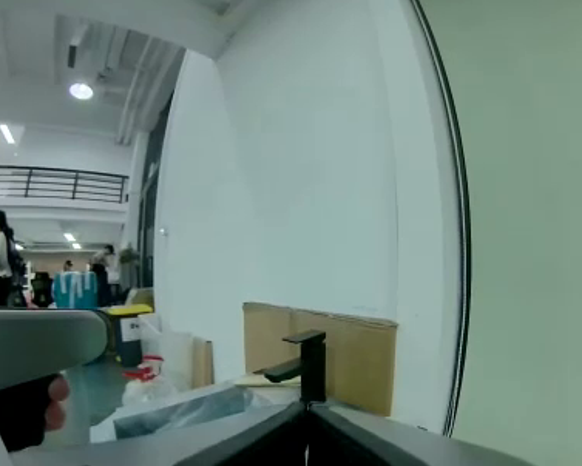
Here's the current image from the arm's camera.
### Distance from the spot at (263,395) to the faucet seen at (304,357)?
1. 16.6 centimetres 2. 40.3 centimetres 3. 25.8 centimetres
1. 16.6 centimetres

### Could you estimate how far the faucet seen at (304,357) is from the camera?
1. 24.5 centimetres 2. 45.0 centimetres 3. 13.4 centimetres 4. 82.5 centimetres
2. 45.0 centimetres

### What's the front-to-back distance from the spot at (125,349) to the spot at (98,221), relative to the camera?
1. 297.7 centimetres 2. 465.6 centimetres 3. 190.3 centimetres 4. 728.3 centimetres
1. 297.7 centimetres

